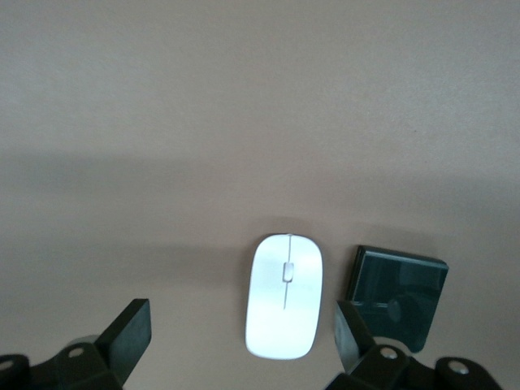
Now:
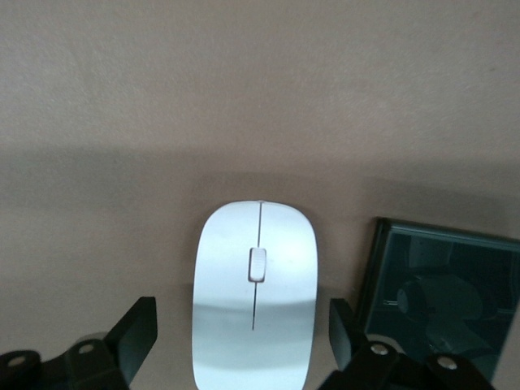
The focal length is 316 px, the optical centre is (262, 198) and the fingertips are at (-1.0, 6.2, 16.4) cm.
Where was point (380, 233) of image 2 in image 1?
[359, 255]
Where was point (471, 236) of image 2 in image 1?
[413, 257]
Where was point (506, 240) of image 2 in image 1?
[435, 261]
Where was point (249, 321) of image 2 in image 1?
[282, 304]
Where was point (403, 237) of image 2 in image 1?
[372, 258]
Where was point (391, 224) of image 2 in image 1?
[365, 250]
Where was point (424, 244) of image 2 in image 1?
[384, 262]
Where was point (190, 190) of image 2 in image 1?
[247, 226]
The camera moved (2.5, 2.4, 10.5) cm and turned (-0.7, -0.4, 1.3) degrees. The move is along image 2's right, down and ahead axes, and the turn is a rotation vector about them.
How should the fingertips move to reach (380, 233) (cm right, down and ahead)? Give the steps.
Match in image 1: (359, 255)
Lens distortion: small
Corrected for the turn = (359, 255) rotated by (0.7, 0.4, -1.3) degrees = (362, 249)
Disparity in x = 362 − 380 = -18 px
Pixels from centre = 362 − 262 = 100 px
Depth = (focal length × move right − pixels from centre × move ahead) / disparity = (316 × 2.5 − 100 × 10.5) / (-18) = (790 − 1050) / (-18) = -260 / (-18) = 14.4 cm
Right of the camera = (x − centre x) × depth / focal length = (380 − 262) × 14.4 / 316 = 5.4 cm
Down from the camera = (y − centre y) × depth / focal length = (233 − 198) × 14.4 / 316 = 1.6 cm
Offset = (right, down, depth) − fingertips = (5.4, 1.6, 14.4) − (-1.0, 6.2, 16.4) = (6.4, -4.6, -2.0) cm
Between the fingers? no
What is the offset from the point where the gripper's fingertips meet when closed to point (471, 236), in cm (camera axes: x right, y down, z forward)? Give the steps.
Match in image 1: (413, 257)
Lens distortion: small
Corrected for the turn = (413, 257) rotated by (0.7, 0.4, -1.3) degrees = (417, 250)
Disparity in x = 417 − 471 = -54 px
Pixels from centre = 417 − 262 = 155 px
Depth = (focal length × move right − pixels from centre × move ahead) / disparity = (316 × 2.5 − 155 × 10.5) / (-54) = (790 − 1627.5) / (-54) = -837.5 / (-54) = 15.5 cm
Right of the camera = (x − centre x) × depth / focal length = (471 − 262) × 15.5 / 316 = 10.3 cm
Down from the camera = (y − centre y) × depth / focal length = (236 − 198) × 15.5 / 316 = 1.9 cm
Offset = (right, down, depth) − fingertips = (10.3, 1.9, 15.5) − (-1.0, 6.2, 16.4) = (11.3, -4.3, -0.9) cm
Between the fingers? no
